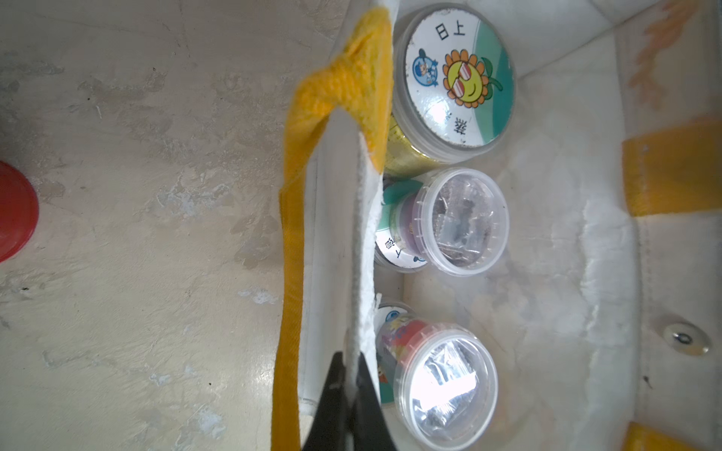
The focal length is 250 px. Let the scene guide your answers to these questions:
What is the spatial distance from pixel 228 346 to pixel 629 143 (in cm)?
33.8

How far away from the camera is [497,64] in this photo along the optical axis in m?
0.157

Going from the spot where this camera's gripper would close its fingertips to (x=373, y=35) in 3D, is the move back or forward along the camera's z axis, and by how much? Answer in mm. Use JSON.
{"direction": "back", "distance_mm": 27}

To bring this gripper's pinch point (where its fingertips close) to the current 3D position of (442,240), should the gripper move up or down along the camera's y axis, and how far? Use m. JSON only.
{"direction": "up", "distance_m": 0.037}

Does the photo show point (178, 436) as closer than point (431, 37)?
No

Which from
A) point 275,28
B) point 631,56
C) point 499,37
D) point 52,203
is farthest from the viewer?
point 275,28

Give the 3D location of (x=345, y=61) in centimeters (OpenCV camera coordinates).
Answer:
(-0.1, -4.0, 6.8)

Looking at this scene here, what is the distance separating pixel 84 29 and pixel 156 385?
32.8 cm

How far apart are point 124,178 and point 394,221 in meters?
0.260

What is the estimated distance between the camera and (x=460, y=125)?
14.7 cm

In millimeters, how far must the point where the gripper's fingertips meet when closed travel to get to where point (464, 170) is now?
136

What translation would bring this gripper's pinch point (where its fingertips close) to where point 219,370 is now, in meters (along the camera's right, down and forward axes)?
(-0.134, 0.094, 0.162)

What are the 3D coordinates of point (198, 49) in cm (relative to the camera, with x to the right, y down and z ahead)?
(-16.1, -17.0, 26.7)

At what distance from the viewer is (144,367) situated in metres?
0.241

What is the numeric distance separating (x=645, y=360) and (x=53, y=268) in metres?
0.446

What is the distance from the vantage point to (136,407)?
23.8 cm

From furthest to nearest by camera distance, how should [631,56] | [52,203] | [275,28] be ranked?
[275,28] > [52,203] > [631,56]

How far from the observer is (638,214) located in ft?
0.427

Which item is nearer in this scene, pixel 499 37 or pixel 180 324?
pixel 499 37

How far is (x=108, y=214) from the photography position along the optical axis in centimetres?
23.9

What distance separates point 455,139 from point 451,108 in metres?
0.017

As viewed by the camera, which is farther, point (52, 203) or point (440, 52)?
point (52, 203)

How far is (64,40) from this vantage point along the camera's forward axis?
0.235 meters

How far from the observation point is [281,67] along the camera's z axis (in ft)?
0.950

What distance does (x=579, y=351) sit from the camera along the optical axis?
0.159 meters

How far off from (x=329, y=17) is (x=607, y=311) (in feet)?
1.205

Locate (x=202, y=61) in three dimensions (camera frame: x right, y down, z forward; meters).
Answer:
(-0.157, -0.158, 0.268)
